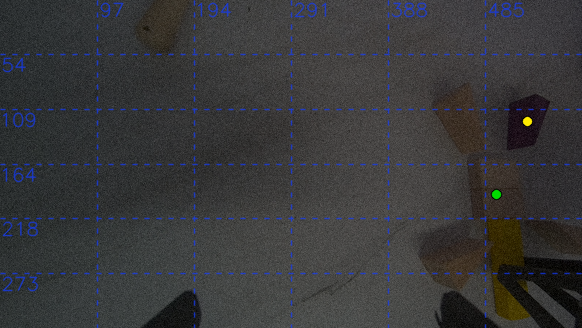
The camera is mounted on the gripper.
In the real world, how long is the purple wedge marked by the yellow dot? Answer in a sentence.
That's around 5.7 centimeters.
